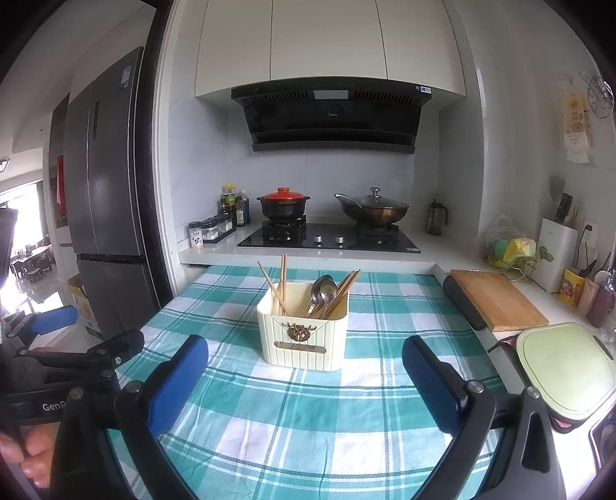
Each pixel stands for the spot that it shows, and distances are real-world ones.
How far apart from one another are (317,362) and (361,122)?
1.103 metres

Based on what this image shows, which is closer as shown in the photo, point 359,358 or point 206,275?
point 359,358

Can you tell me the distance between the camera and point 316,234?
3.650 ft

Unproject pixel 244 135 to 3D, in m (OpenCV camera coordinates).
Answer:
(-0.361, -0.789, 1.239)

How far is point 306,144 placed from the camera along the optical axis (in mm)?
1142

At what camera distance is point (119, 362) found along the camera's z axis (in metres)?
0.105

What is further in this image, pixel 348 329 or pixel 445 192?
pixel 445 192

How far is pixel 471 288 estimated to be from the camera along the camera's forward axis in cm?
53.9

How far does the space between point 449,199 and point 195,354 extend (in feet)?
4.318

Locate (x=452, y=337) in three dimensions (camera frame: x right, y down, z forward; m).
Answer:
(0.365, 0.177, 0.479)

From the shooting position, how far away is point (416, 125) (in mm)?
947

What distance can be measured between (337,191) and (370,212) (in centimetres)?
43.0

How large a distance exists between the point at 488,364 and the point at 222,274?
879 mm

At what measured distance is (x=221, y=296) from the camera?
0.702 m

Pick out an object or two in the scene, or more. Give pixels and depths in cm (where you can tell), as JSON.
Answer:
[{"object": "wok", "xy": [373, 210], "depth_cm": 92.2}, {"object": "wooden cutting board", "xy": [496, 298], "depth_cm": 47.6}, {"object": "teal checked tablecloth", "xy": [308, 415], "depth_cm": 33.3}, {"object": "red-lidded pot", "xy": [283, 205], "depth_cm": 103.2}, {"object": "green-lidded appliance", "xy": [566, 369]}, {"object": "cream utensil holder", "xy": [302, 334], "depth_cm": 39.6}]

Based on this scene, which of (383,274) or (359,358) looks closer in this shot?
(359,358)

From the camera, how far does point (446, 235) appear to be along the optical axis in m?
1.103

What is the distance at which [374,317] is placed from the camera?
1.935 feet
